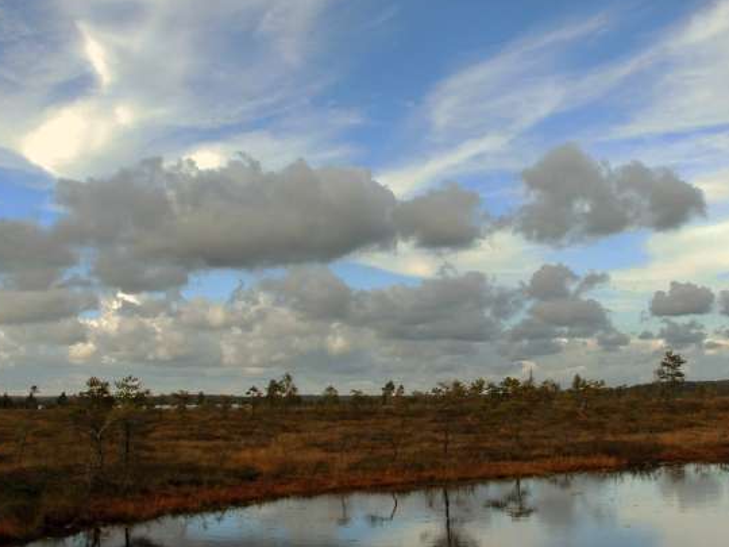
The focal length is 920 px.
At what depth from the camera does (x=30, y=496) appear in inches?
1383

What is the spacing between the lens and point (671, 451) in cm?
5796

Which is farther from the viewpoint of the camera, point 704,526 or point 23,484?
point 23,484

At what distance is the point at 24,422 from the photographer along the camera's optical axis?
74239 millimetres

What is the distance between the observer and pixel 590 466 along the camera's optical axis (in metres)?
52.3

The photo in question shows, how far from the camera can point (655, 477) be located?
4768cm

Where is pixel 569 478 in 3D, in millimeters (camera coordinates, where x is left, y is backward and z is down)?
(-10401, -47409, 10395)

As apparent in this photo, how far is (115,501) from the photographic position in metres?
35.5

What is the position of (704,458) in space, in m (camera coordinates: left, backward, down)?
(-20.32, -55.54, 11.05)

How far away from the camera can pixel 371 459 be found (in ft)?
169

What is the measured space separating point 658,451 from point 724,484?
14.9m

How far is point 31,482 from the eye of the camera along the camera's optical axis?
37.2 meters

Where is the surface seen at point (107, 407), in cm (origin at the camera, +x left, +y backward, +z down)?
(1213, -4467, 630)

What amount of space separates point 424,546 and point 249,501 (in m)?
13.1

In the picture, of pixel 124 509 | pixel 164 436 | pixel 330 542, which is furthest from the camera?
pixel 164 436

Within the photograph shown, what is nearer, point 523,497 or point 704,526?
point 704,526

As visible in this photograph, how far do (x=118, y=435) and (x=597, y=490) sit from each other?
2927 centimetres

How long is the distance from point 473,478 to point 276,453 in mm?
11941

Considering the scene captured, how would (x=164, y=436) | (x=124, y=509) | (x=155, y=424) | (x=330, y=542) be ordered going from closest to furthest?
1. (x=330, y=542)
2. (x=124, y=509)
3. (x=164, y=436)
4. (x=155, y=424)

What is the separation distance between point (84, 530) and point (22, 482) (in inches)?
231

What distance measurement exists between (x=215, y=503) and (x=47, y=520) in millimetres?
7918

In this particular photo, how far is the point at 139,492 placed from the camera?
37.9 metres

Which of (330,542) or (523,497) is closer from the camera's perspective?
(330,542)
